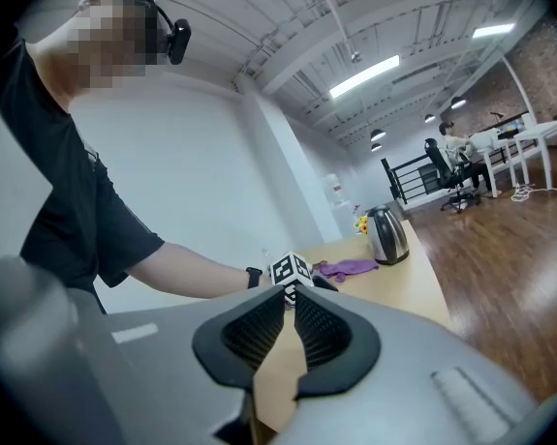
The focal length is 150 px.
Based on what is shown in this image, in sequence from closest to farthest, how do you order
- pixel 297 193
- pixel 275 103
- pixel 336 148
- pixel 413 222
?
1. pixel 297 193
2. pixel 275 103
3. pixel 413 222
4. pixel 336 148

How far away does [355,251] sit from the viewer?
71.4cm

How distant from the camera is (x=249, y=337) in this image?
7.2 centimetres

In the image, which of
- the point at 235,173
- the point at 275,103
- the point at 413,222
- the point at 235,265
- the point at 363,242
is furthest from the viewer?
the point at 413,222

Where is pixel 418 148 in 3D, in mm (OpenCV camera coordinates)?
(4568, -2415, 3221)

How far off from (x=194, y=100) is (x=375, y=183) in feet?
17.79

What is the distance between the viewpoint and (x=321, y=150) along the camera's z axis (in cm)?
320.8

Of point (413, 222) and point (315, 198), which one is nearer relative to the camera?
point (315, 198)

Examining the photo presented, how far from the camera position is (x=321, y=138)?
11.571 ft

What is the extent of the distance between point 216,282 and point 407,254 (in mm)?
630

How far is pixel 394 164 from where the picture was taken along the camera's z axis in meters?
3.85

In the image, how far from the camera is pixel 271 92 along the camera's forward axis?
1.51m

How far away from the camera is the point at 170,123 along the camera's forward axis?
83.6 centimetres

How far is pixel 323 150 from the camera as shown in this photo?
3.30 meters

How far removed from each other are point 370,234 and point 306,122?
3.30 meters

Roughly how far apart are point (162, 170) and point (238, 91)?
4.706ft

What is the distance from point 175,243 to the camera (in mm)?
743

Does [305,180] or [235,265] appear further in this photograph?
[305,180]

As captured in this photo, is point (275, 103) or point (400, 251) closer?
point (400, 251)

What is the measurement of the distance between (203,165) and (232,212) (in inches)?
16.20

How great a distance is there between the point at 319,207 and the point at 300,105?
241.9 cm

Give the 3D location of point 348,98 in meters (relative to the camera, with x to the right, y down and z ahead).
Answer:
(1.452, -2.679, 2.326)

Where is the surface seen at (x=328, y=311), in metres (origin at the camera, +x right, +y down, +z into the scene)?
(0.026, 0.048, 0.069)
